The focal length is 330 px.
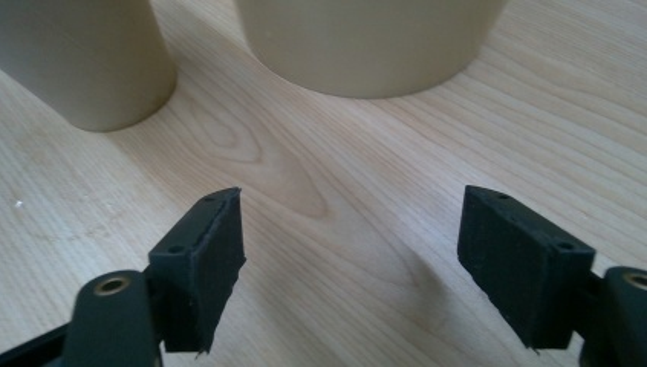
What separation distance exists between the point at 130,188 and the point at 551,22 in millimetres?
222

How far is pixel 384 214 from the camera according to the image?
0.126 metres

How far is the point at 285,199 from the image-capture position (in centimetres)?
12.9

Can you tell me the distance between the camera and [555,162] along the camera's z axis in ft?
0.445

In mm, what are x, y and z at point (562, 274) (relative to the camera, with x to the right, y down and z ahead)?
(44, 17, 62)

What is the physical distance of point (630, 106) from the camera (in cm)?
14.9

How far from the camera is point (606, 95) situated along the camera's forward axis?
15.2 cm

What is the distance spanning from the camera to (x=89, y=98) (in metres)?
0.129

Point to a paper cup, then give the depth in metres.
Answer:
[83, 61], 0.116 metres

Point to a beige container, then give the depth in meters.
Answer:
(369,42), 0.127 meters

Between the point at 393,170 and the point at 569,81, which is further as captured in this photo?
the point at 569,81

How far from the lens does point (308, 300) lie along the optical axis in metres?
0.111

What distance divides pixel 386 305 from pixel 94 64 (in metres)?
0.134

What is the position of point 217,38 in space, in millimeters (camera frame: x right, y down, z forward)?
(-56, -76, 174)

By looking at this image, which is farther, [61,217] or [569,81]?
[569,81]

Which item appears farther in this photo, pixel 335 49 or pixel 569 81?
pixel 569 81

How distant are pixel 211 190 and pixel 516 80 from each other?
0.148 meters

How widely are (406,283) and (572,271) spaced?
0.191ft

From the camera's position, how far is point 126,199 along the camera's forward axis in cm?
12.9
